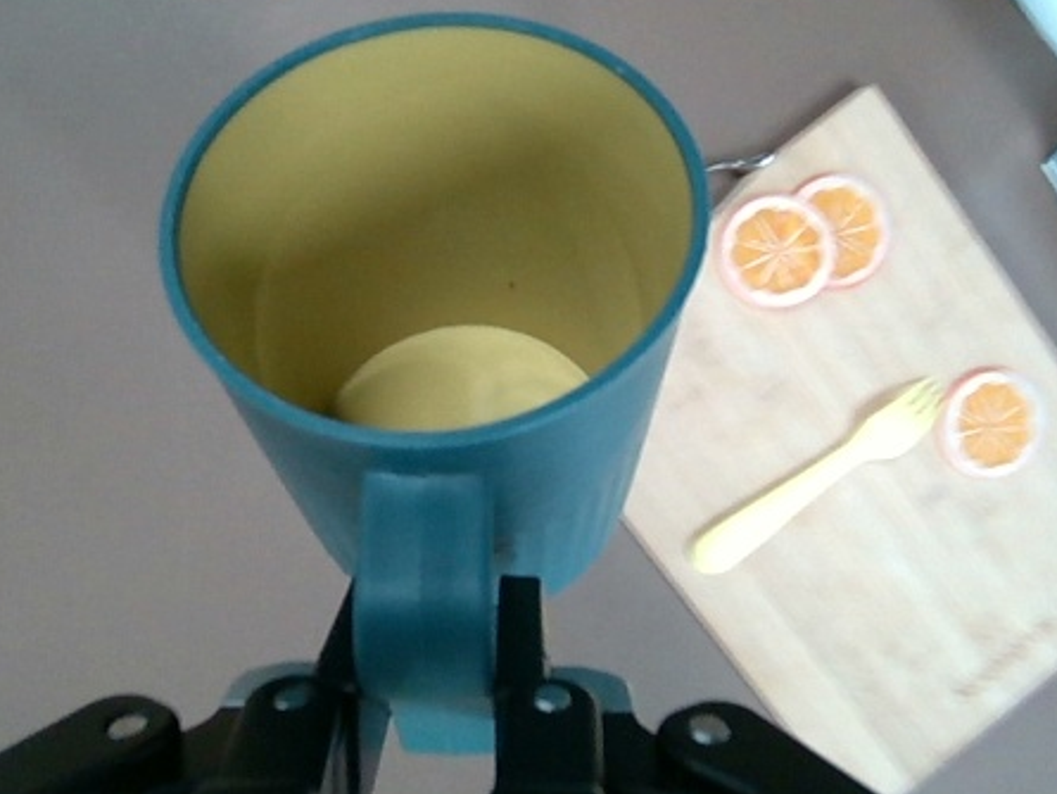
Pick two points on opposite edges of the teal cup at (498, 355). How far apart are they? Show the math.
Physical size ~ 10.8 cm
Opposite edges: (337, 33), (597, 554)
Size in the image = sqrt((597 - 337)**2 + (554 - 33)**2) = 582 px
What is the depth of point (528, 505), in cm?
13.9
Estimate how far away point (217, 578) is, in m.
0.474
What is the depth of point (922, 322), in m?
0.490
